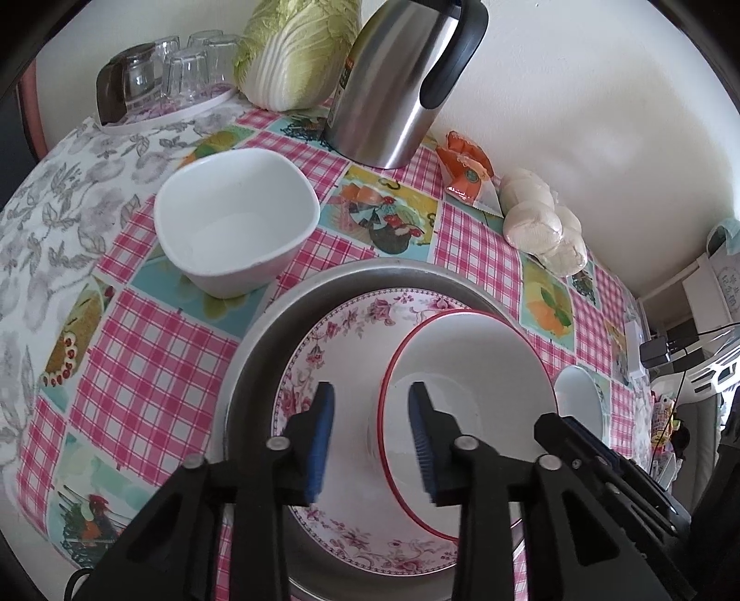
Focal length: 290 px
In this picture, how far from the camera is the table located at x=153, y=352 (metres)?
Around 0.161 m
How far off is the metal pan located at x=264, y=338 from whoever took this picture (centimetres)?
Around 13.7 cm
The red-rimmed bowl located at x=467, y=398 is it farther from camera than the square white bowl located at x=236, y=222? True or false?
False
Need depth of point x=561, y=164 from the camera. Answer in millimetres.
Around 382 mm
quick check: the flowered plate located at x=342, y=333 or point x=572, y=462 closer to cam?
Point x=572, y=462
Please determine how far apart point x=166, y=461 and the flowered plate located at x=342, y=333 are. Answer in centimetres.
Around 15.2 cm
